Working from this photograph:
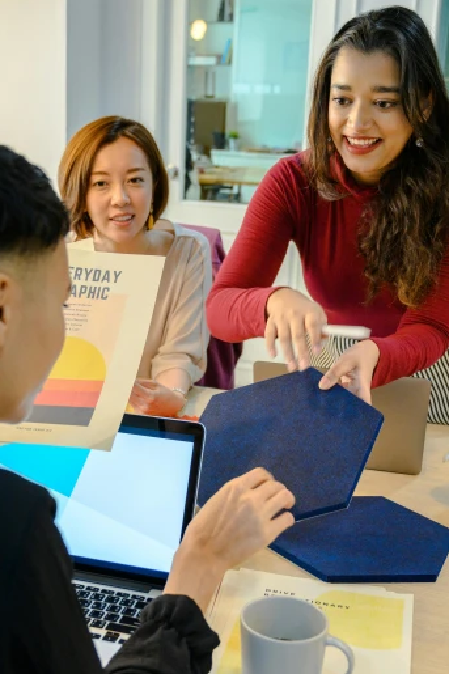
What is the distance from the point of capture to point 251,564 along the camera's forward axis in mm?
1171

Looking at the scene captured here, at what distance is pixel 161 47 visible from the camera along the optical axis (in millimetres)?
4377

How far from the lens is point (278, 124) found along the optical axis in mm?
4355

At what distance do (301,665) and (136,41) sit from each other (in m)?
3.99

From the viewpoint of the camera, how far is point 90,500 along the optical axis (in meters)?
1.13

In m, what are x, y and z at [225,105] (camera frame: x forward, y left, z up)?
(4.43, -0.01, 1.18)

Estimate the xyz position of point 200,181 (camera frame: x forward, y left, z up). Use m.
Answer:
(4.53, 0.12, 0.81)

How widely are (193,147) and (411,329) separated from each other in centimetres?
315

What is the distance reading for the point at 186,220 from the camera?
4.57 meters

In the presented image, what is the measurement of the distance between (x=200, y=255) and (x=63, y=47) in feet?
7.20

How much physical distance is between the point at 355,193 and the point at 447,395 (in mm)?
455

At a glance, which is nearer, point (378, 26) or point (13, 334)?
point (13, 334)

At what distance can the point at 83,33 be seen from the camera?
13.7ft

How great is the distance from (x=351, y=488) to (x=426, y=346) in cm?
38

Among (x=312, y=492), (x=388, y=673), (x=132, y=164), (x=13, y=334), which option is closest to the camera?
(x=13, y=334)

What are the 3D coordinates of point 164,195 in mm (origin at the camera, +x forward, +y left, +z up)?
(2234, 156, 365)

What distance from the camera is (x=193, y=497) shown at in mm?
1096

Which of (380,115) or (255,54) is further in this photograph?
(255,54)

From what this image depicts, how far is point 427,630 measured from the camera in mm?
1031

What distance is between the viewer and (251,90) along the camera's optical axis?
4360mm

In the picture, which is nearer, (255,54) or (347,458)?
(347,458)

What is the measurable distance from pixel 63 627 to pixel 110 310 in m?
0.71

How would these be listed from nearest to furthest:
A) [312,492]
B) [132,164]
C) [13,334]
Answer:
[13,334]
[312,492]
[132,164]
